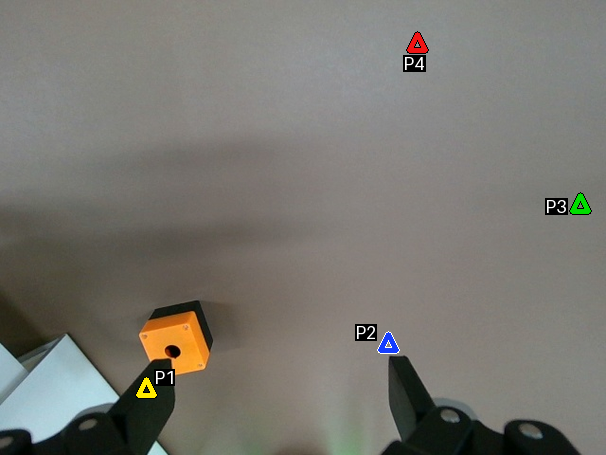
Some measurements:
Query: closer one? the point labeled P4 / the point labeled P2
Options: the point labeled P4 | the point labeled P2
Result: the point labeled P4
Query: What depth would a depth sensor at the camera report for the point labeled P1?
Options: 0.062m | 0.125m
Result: 0.125m
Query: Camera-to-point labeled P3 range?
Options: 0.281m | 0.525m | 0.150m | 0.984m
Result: 0.525m
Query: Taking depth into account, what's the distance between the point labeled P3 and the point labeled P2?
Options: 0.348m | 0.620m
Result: 0.348m
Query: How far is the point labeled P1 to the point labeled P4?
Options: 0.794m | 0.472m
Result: 0.472m
